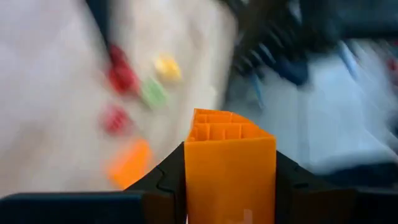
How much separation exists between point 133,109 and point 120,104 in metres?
0.020

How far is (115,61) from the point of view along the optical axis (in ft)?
1.005

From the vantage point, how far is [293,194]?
6.0 centimetres

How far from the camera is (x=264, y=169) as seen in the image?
0.073 meters

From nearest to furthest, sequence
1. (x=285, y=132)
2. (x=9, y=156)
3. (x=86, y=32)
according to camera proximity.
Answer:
(x=9, y=156) → (x=86, y=32) → (x=285, y=132)

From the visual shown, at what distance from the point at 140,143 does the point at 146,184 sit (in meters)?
0.231

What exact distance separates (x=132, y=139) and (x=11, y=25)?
0.719 feet

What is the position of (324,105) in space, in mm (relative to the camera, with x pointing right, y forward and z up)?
(1553, 2501, 97)

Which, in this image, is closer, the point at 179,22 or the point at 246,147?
the point at 246,147

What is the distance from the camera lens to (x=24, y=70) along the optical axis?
0.259 metres

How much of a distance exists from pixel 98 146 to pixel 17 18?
20.6cm

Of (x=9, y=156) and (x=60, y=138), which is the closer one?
(x=9, y=156)

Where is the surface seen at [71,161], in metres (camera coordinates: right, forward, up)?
(-0.165, 0.255, -0.061)

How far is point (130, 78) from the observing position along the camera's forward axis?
308 millimetres

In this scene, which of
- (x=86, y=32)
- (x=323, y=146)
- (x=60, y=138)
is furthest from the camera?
(x=323, y=146)

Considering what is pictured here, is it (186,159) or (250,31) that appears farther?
(250,31)

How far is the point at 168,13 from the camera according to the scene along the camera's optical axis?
17.63 inches

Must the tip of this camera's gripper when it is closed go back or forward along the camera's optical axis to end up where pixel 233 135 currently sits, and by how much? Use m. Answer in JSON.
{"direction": "back", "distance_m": 0.019}

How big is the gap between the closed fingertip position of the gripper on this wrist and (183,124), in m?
0.266

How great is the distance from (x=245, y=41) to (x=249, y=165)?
0.678m

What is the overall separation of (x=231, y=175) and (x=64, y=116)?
27.5cm

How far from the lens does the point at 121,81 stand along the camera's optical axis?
306 millimetres

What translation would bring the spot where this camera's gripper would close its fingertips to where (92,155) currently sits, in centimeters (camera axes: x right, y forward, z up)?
(-15.6, 16.2, -3.8)

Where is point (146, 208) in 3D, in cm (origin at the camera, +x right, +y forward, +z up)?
(-1.1, 4.0, -1.9)

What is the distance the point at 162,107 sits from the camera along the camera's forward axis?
359mm

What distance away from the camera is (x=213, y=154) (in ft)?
0.237

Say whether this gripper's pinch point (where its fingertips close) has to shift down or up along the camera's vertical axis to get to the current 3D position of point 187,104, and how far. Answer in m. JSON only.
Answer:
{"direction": "up", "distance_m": 0.038}
